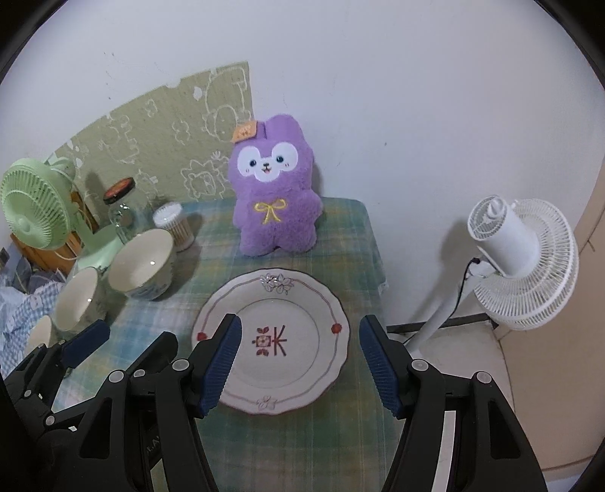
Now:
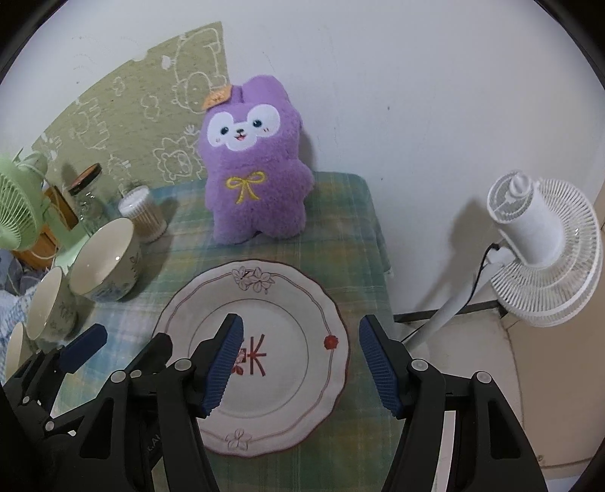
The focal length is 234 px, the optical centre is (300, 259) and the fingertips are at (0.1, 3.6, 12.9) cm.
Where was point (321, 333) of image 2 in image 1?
[329, 322]
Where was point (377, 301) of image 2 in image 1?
[371, 302]
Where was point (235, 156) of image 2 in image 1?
[262, 185]
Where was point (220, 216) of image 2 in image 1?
[248, 233]
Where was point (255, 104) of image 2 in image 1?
[277, 142]
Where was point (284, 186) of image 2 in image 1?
[300, 211]
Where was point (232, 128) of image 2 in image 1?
[259, 162]
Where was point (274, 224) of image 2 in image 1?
[291, 241]
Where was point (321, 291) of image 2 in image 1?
[329, 292]
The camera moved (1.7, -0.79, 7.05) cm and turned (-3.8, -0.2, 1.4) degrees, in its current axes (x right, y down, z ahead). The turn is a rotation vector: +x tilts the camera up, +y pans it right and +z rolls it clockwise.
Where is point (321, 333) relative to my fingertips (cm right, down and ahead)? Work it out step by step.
Match in image 1: (329, 322)
Lens distortion: small
Corrected for the turn = (329, 322) rotated by (3.8, 0.2, -1.4) degrees = (331, 305)
Parallax in y = 305 - 333 = -28 px
Pixels from centre = 305 - 259 = 46 px
Depth = (focal length · move down - pixels from centre · move ahead) / parallax = (234 · (-0.79) - 46 · 7.05) / (-28) = (-184.86 - 324.3) / (-28) = -509.16 / (-28) = 18.2 cm
Right of the camera ≈ 1.7 cm
Down from the camera ≈ 6.0 cm
From the fingertips = (right, down, depth) - fingertips = (1.7, 6.0, 18.2) - (0.1, 3.6, 12.9) = (1.6, 2.4, 5.3) cm
Would closing now pinch that exact spot? no
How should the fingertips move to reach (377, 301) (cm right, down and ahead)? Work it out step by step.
Match in image 1: (371, 302)
Lens distortion: too large to triangulate
Estimated depth ≈ 21.7 cm
Right of the camera ≈ 7.5 cm
Down from the camera ≈ 4.1 cm
From the fingertips = (right, down, depth) - fingertips = (7.5, 4.1, 21.7) - (0.1, 3.6, 12.9) = (7.4, 0.5, 8.8) cm
Would closing now pinch that exact spot? no
